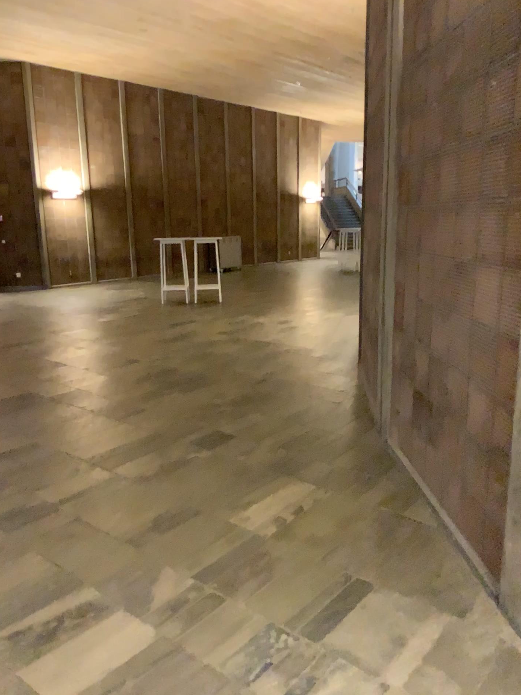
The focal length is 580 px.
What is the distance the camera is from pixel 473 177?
2442 mm

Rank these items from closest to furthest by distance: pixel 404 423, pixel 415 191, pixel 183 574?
pixel 183 574, pixel 415 191, pixel 404 423

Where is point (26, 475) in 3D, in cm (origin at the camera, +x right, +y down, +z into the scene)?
(-142, 78, 355)

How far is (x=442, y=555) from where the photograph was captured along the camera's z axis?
2.63 meters

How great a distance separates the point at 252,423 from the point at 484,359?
2.24 m

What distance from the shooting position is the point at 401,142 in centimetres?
348

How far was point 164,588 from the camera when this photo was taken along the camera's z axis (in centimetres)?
245

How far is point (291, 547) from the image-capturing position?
2735 millimetres

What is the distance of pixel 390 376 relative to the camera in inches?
152

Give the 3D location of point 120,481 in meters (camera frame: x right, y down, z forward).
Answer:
(-0.83, 0.79, 3.44)

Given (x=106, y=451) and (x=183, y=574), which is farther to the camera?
(x=106, y=451)

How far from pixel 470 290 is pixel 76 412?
324 cm

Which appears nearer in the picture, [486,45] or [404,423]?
[486,45]

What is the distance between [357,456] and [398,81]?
2308mm

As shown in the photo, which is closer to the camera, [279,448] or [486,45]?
[486,45]

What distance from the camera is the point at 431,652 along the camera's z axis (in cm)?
206

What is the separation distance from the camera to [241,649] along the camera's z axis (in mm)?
2100

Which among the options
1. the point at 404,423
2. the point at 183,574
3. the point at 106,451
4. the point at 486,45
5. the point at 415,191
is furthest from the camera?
the point at 106,451

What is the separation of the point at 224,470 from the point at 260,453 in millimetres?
326

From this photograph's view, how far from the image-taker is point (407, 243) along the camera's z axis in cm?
343

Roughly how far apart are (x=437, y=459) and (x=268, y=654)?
4.40 ft

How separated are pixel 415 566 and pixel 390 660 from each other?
0.58 meters

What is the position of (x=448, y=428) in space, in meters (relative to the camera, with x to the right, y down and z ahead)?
(0.91, 0.39, 2.81)
